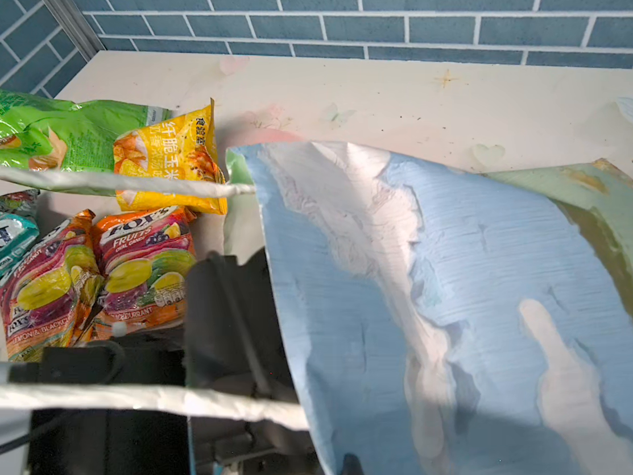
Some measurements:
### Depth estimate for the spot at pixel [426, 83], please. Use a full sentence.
The spot at pixel [426, 83] lies at roughly 49.0 cm from the camera.

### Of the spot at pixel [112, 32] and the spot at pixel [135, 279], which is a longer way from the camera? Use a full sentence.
For the spot at pixel [112, 32] versus the spot at pixel [135, 279], the deeper object is the spot at pixel [112, 32].

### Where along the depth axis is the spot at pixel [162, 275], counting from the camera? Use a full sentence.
The distance from the camera to the spot at pixel [162, 275] comes out to 36.6 cm.

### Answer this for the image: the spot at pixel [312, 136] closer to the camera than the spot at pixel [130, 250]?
no

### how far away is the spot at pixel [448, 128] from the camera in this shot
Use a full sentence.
The picture puts the spot at pixel [448, 128] at a depth of 44.3 cm.

